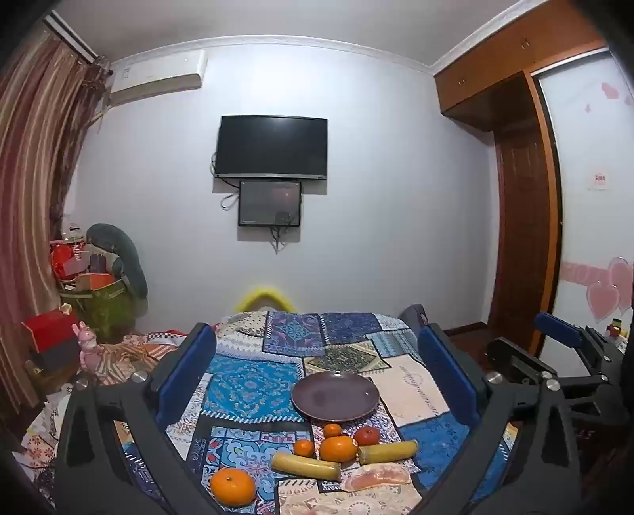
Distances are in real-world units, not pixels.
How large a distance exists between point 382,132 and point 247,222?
1191 millimetres

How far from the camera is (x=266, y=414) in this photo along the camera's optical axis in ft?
1.354

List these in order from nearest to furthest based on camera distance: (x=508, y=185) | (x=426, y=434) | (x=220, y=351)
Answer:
(x=426, y=434)
(x=220, y=351)
(x=508, y=185)

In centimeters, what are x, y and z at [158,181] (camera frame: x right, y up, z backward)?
(-110.5, 51.1, -136.8)

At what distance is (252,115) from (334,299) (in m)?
1.389

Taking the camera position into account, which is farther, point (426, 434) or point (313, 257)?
point (313, 257)

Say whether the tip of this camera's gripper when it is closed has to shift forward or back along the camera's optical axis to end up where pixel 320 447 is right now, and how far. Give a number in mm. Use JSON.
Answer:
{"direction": "forward", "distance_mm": 178}

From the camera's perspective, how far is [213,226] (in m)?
1.485

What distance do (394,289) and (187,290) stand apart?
150.2 cm

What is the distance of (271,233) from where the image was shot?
156.5 centimetres

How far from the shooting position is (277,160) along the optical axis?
1.451 metres

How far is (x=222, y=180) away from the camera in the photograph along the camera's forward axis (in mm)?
1465

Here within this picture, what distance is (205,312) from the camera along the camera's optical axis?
5.002 ft

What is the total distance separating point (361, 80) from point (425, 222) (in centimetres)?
125.3

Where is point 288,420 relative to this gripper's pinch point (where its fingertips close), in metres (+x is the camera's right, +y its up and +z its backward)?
(-0.059, -0.291, -0.268)

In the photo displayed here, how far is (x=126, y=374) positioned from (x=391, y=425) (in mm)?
844

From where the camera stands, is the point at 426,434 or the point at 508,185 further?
the point at 508,185

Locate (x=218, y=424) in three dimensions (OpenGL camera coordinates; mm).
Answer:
(-196, -331, -365)

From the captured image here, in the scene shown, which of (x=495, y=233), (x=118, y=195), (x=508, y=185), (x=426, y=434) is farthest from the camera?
(x=495, y=233)

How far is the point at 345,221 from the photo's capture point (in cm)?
164.9

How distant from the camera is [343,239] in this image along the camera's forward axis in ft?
5.449

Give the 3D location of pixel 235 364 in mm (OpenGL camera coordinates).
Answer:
(-225, -298, -593)

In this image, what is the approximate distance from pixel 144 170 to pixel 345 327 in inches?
65.53

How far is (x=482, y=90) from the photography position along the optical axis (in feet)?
3.814

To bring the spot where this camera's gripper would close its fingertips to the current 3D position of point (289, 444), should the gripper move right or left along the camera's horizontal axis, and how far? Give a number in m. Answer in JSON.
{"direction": "left", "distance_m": 0.053}

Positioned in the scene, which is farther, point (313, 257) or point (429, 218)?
point (429, 218)

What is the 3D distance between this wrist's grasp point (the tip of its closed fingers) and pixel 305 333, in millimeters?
740
